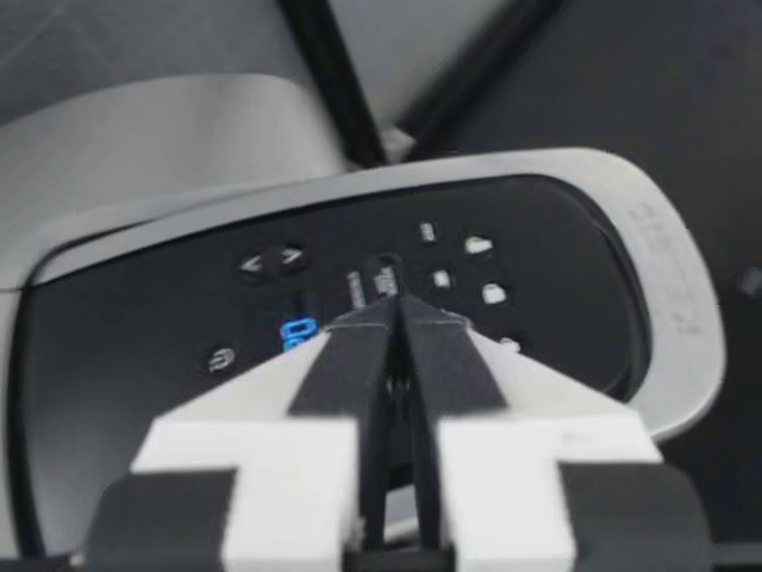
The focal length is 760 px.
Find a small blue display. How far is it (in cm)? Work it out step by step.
Position in the image: (298, 330)
Endpoints: (283, 338), (316, 322)
Apparent size = √((316 - 283)² + (338 - 322)²) = 37 px
Physical size ≈ 1.0 cm
Distance from the camera = focal length · physical size / apparent size = 760 · 1.0 / 37 = 20.5 cm
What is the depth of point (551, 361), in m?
0.208
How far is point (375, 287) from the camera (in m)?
0.217
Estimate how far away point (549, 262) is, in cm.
22.0
